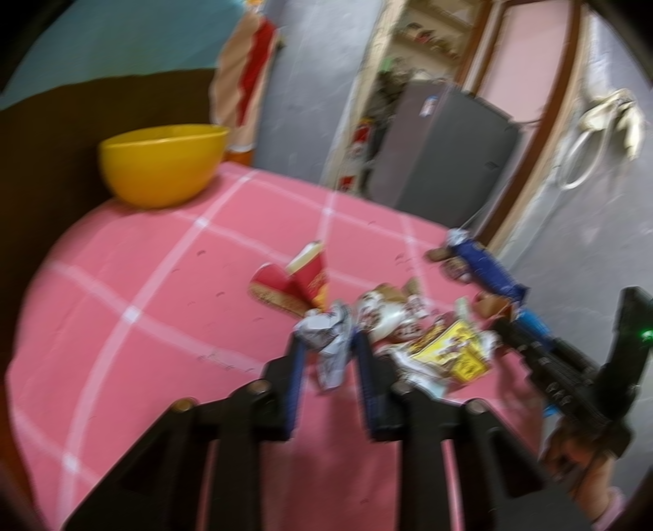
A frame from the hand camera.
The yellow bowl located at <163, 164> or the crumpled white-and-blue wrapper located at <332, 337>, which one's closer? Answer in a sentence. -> That's the crumpled white-and-blue wrapper.
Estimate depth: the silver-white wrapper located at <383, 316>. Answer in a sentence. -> It's roughly 6.0 in from the lens.
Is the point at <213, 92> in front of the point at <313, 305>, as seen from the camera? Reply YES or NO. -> NO
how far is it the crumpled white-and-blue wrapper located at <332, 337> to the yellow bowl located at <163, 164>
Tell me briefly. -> approx 6.9 in
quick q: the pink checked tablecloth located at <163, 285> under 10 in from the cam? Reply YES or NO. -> YES
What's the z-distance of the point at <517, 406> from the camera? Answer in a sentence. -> It's about 5.6 in away.
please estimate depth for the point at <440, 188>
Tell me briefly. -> 41.2 in.
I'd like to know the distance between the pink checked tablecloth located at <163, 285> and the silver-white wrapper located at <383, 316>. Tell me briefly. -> 5.6 in or so.
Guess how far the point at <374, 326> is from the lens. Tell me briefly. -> Maybe 5.7 in.
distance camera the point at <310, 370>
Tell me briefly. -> 5.3 in.
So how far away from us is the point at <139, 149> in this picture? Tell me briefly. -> Estimated at 5.0 in.
